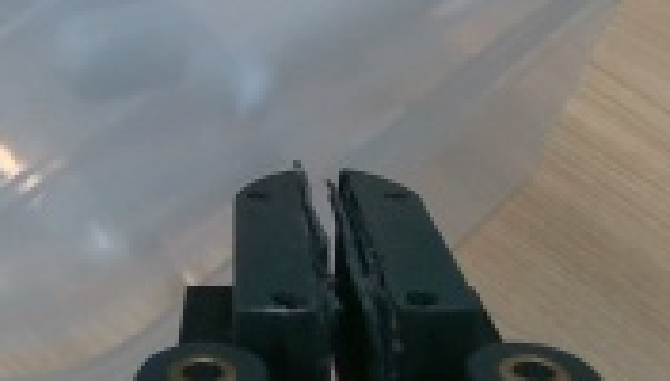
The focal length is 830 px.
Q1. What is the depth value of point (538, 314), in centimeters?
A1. Around 22.6 cm.

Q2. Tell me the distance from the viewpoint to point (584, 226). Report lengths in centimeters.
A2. Around 24.0 cm.

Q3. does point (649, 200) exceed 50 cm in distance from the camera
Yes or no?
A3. No.

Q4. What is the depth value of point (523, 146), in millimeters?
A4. Around 247 mm.

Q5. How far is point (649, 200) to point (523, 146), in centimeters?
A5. Around 3.8 cm.

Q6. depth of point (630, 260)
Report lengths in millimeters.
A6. Around 236 mm.

